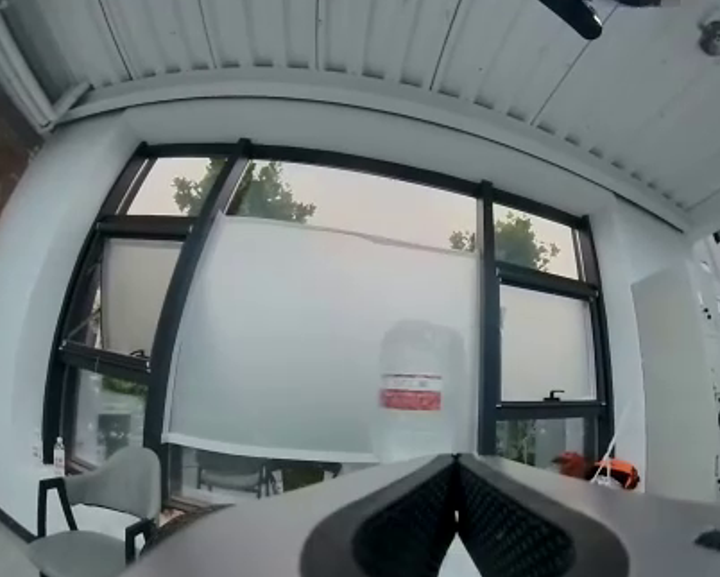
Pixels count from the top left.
Operator: In this picture, how far from the camera is the bottle seen at x=418, y=389 in metres? Number only.
Robot: 0.69
Operator: depth from camera for the spot at x=214, y=212
(Unit: metres) Number only.
Robot: 1.63
Operator: From this vantage point, how far off is the spot at x=335, y=438 in metres? Number only.
Robot: 1.22
Operator: What is the depth value of the spot at x=321, y=214 in metres? Number only.
Robot: 1.71
Operator: What's the camera depth reading for the spot at x=674, y=282 in metres? Number only.
Robot: 0.82
